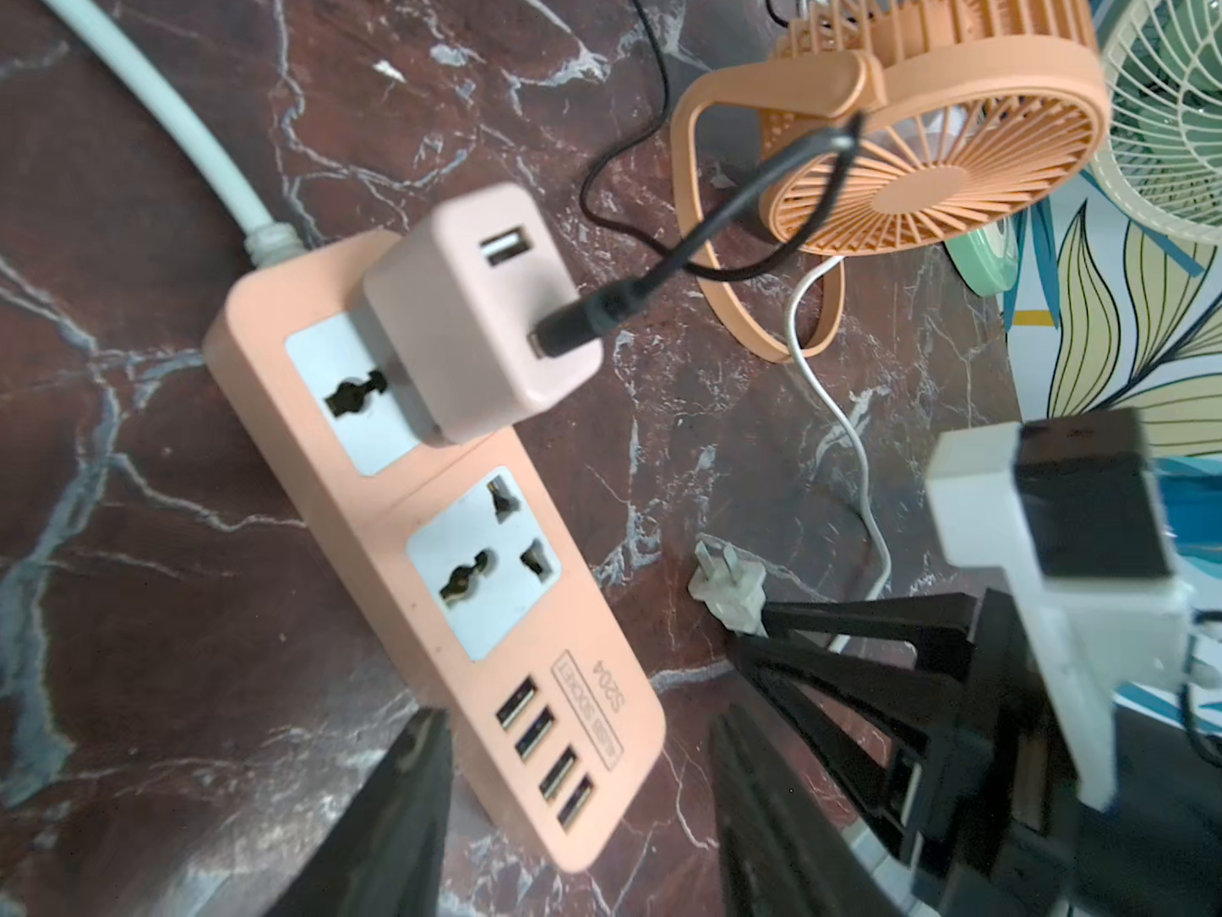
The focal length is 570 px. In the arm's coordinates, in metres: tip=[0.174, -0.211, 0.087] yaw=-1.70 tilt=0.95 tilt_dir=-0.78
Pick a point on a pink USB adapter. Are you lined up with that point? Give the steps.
Pink USB adapter: at (480, 314)
Going straight down, the gripper lands at: (433, 680)
Error right in the picture ≈ -0.019 m (measured in the arm's xy plane; from this camera angle, the point appears right of the landing spot)
Error up in the picture ≈ 0.066 m
Picture right, in the arm's axes = (cos(yaw), sin(yaw)) = (cos(-1.70), sin(-1.70)) = (-0.129, -0.992)
Picture up, in the arm's axes = (-sin(yaw), cos(yaw)) = (0.992, -0.129)
Move = error right · picture right + error up · picture up = -0.019 · (-0.129, -0.992) + 0.066 · (0.992, -0.129) = (0.068, 0.010) m
Target = tip + move = (0.174, -0.211) + (0.068, 0.010) = (0.242, -0.201) m
Distance to move = √(0.068² + 0.010²) = 0.069 m
Lined up (within 0.02 m)? 0.069 ≥ 0.02, so no
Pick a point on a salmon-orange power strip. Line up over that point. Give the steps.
Salmon-orange power strip: at (471, 572)
Going straight down, the gripper lands at: (433, 680)
Error right in the picture ≈ 0.009 m
Error up in the picture ≈ 0.022 m
Picture right, in the arm's axes = (cos(yaw), sin(yaw)) = (cos(-1.70), sin(-1.70)) = (-0.129, -0.992)
Picture up, in the arm's axes = (-sin(yaw), cos(yaw)) = (0.992, -0.129)
Move = error right · picture right + error up · picture up = 0.009 · (-0.129, -0.992) + 0.022 · (0.992, -0.129) = (0.021, -0.012) m
Target = tip + move = (0.174, -0.211) + (0.021, -0.012) = (0.195, -0.223) m
Distance to move = √(0.021² + (-0.012)²) = 0.024 m
Lined up before moving (within 0.02 m)? 0.024 ≥ 0.02, so no
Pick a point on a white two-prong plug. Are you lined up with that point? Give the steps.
White two-prong plug: at (729, 589)
Going straight down, the gripper lands at: (433, 680)
Error right in the picture ≈ 0.144 m
Error up in the picture ≈ 0.013 m
Picture right, in the arm's axes = (cos(yaw), sin(yaw)) = (cos(-1.70), sin(-1.70)) = (-0.129, -0.992)
Picture up, in the arm's axes = (-sin(yaw), cos(yaw)) = (0.992, -0.129)
Move = error right · picture right + error up · picture up = 0.144 · (-0.129, -0.992) + 0.013 · (0.992, -0.129) = (-0.006, -0.145) m
Target = tip + move = (0.174, -0.211) + (-0.006, -0.145) = (0.168, -0.356) m
Distance to move = √((-0.006)² + (-0.145)²) = 0.145 m
Lined up (within 0.02 m)? 0.145 ≥ 0.02, so no
